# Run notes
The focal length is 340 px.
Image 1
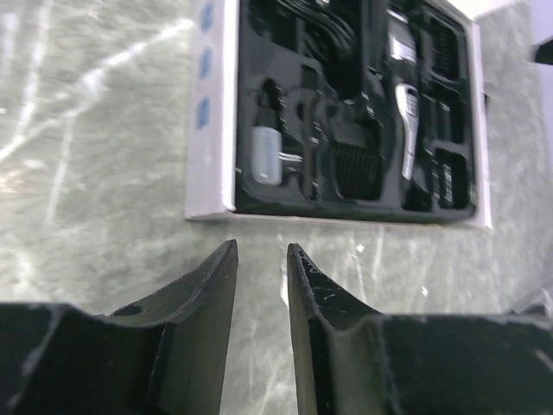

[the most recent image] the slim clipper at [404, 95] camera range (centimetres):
27.3
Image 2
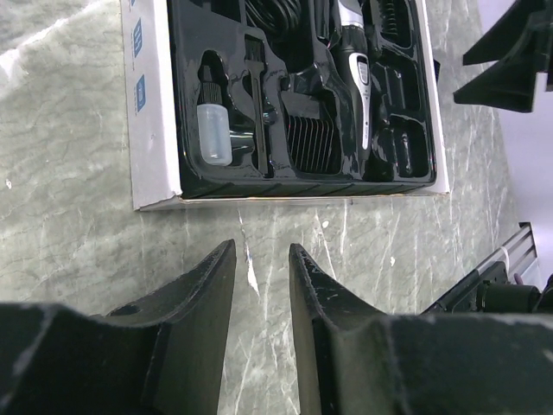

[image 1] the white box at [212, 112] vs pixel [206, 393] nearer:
pixel [206, 393]
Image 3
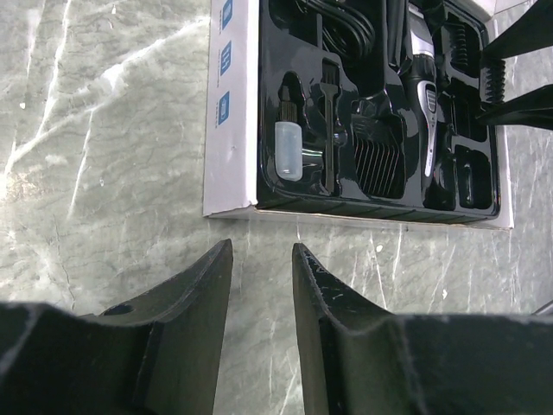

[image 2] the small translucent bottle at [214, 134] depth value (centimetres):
17.6
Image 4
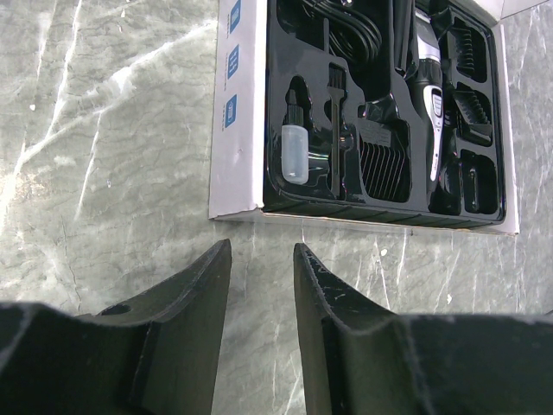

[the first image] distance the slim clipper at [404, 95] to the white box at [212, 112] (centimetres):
17.1
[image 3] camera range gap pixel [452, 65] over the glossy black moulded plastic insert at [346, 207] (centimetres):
9.8
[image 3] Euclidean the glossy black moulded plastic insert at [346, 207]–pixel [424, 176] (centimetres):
10.4
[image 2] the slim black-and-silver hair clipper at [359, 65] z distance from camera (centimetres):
26.6
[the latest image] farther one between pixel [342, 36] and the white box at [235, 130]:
pixel [342, 36]
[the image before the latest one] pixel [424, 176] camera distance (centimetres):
26.6
